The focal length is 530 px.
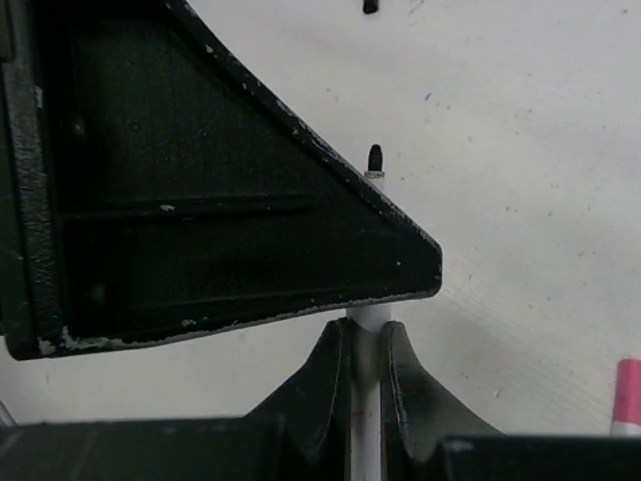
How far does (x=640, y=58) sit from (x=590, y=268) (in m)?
0.141

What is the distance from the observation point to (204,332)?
0.342 ft

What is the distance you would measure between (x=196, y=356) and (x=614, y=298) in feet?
0.825

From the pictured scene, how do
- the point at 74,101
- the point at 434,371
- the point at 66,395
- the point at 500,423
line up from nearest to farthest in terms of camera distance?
the point at 74,101 < the point at 500,423 < the point at 434,371 < the point at 66,395

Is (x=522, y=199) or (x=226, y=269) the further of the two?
(x=522, y=199)

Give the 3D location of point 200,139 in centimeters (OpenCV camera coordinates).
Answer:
(-2.3, -1.9, 10.5)

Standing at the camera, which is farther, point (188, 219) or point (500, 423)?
point (500, 423)

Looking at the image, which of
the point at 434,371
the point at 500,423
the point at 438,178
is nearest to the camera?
the point at 500,423

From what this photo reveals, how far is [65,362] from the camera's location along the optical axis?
39.0 cm

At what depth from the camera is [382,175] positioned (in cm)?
34.7

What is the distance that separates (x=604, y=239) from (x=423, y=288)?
0.656ft

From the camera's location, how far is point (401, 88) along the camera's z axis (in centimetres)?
36.9

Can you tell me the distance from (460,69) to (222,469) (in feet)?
1.190

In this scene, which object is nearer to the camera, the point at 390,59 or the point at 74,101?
the point at 74,101

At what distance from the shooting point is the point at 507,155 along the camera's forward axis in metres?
0.316

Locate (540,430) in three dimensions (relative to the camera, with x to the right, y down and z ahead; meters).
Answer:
(0.109, 0.094, 0.249)

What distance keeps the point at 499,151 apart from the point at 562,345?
0.411 ft

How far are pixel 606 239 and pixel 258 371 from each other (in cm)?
21.5

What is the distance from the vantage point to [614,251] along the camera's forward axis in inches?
10.57

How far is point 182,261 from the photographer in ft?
0.350

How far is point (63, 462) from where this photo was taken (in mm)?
35

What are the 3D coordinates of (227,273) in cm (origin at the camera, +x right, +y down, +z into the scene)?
(-1.9, 0.7, 10.9)

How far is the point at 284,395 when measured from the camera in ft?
0.309
